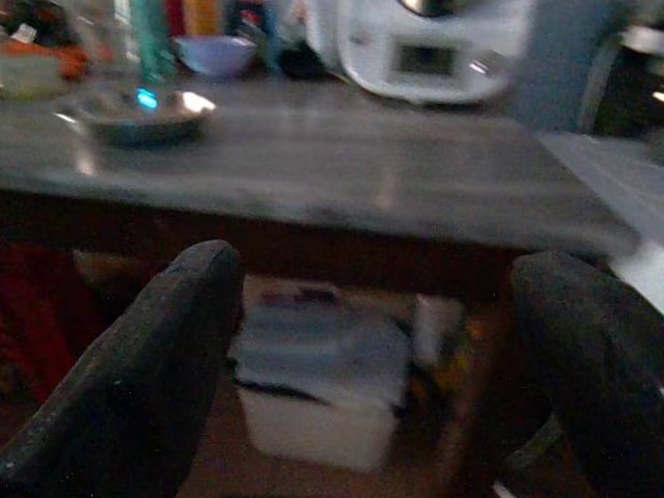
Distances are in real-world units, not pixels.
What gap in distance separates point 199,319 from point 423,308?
2.820 ft

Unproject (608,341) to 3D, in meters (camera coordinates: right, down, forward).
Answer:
(0.044, 0.015, 0.067)

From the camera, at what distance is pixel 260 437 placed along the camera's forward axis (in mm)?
900

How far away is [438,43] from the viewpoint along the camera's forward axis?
641 millimetres

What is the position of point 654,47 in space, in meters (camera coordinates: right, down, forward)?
(0.468, -0.287, 0.606)

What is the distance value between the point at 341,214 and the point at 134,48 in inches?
20.61

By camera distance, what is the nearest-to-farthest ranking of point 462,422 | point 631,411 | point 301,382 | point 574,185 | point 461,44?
point 631,411, point 574,185, point 462,422, point 461,44, point 301,382

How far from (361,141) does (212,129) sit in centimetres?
17.4

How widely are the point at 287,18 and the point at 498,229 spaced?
29.26 inches

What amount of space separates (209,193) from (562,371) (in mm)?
301

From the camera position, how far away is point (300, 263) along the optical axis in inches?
14.42

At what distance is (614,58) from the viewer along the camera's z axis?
0.715 meters

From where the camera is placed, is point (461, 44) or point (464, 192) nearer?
point (464, 192)

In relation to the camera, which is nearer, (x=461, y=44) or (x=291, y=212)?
(x=291, y=212)

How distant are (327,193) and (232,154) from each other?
0.421ft

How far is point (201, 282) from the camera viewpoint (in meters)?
0.077

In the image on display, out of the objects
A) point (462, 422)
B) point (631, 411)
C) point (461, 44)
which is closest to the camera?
point (631, 411)

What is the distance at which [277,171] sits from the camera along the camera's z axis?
382 mm

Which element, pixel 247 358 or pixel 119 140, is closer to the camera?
pixel 119 140

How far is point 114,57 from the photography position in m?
0.634

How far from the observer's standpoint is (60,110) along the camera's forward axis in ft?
1.398

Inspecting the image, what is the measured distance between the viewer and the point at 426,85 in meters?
0.631

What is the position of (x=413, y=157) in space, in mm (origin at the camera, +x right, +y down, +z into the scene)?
(87, -92, 441)
